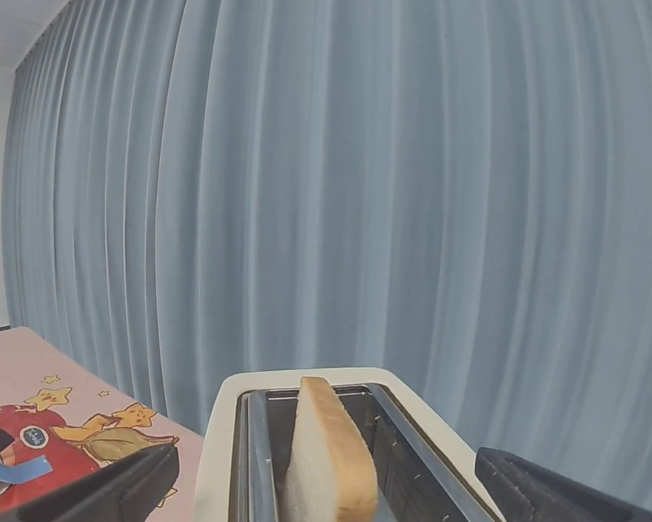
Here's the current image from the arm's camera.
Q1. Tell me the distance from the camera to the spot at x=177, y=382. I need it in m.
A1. Roughly 1.031 meters

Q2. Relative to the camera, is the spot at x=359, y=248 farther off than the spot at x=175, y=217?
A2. No

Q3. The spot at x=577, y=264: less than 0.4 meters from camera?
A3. No

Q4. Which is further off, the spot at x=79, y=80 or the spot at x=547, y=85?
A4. The spot at x=79, y=80

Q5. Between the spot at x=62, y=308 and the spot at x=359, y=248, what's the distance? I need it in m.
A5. Roughly 1.865 meters

